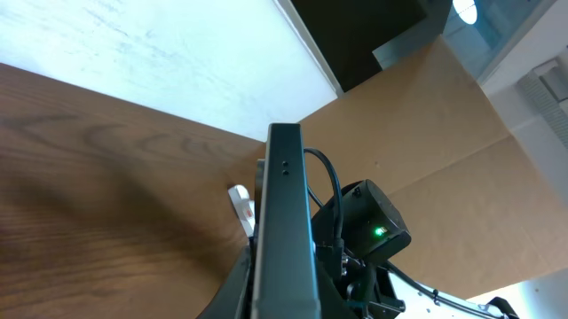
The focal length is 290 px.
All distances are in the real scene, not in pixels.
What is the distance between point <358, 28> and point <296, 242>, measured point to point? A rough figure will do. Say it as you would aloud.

One thousand thirty-one millimetres.

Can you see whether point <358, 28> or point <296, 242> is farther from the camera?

Point <358, 28>.

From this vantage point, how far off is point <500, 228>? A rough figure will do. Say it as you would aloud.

Eight hundred seventy-three millimetres.

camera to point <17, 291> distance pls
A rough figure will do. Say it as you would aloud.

Two hundred ninety-eight millimetres.

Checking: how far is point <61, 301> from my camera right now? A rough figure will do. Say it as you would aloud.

Three hundred twenty-seven millimetres.

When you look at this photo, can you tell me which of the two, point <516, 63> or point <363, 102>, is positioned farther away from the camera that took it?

Point <516, 63>.

